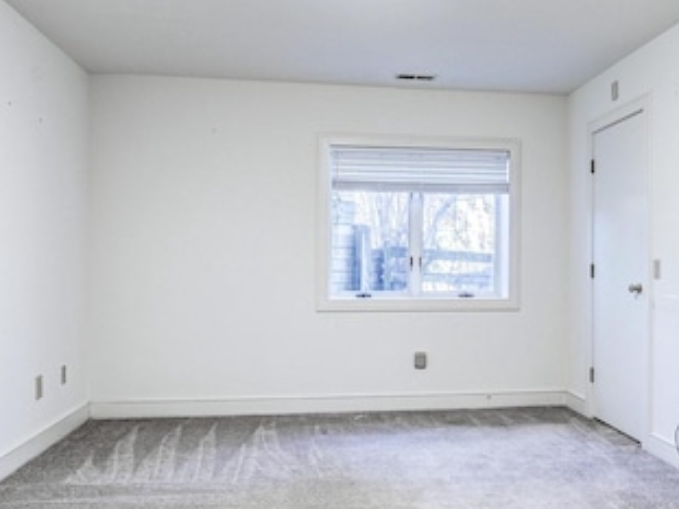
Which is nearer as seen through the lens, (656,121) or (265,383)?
(656,121)

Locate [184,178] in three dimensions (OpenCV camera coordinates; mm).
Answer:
(-1058, -539, 5896)

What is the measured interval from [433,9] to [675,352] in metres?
2.23

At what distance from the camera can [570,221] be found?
5834 millimetres

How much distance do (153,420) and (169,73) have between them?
239 cm

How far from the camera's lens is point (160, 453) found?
4714 mm

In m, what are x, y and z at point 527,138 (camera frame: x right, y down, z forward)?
(1.44, -0.89, 5.94)

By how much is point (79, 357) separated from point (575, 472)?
3.41 metres

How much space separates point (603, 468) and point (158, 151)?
3.72m

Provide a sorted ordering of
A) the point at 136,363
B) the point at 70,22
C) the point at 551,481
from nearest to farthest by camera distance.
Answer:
1. the point at 551,481
2. the point at 70,22
3. the point at 136,363

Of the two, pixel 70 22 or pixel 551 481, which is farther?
pixel 70 22

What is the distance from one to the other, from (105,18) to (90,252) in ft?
6.16

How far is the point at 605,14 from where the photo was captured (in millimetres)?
3980

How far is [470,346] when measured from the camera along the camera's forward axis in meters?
5.92

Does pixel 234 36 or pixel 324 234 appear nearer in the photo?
pixel 234 36

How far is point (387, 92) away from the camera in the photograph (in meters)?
5.93

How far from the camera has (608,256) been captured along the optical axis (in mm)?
5069

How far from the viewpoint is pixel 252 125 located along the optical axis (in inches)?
233

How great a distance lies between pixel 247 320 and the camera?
5880 millimetres

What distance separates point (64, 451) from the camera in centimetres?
485

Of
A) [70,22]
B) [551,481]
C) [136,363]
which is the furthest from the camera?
[136,363]

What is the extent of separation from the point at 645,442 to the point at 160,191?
12.1ft

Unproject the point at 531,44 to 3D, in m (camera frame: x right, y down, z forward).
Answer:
(1.15, -1.25, 4.61)
